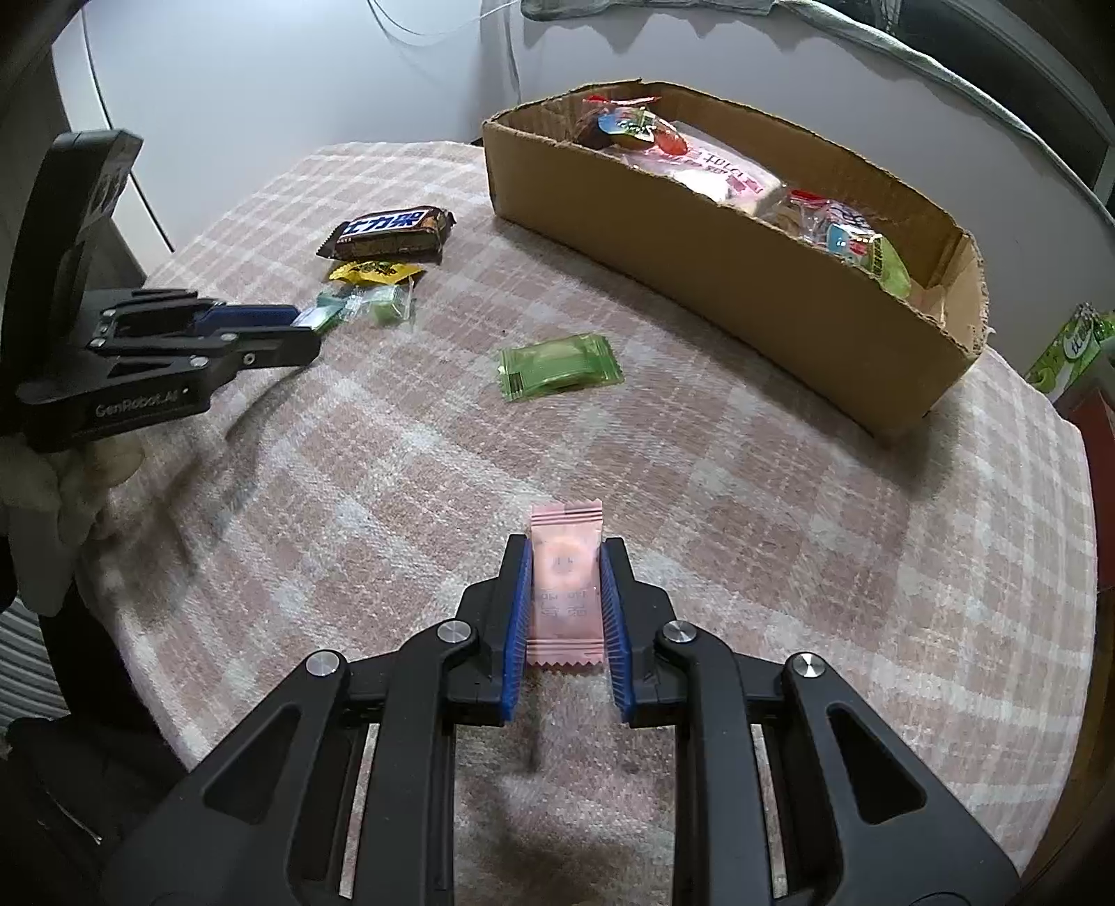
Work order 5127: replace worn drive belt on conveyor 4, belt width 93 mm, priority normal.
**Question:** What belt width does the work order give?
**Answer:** 93 mm

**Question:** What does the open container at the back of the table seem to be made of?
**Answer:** It seems to be made of brown cardboard.

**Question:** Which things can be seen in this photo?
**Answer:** There are two black grippers, several wrapped snacks and sweets, an open box and a cloth-covered table.

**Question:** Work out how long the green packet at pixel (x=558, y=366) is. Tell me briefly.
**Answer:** Physically, the green packet at pixel (x=558, y=366) is about 4.7 centimeters in length.

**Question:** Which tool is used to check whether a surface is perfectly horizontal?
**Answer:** A spirit level

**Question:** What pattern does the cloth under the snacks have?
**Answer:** It has a plaid pattern of pale lines crossing a pinkish-brown background.

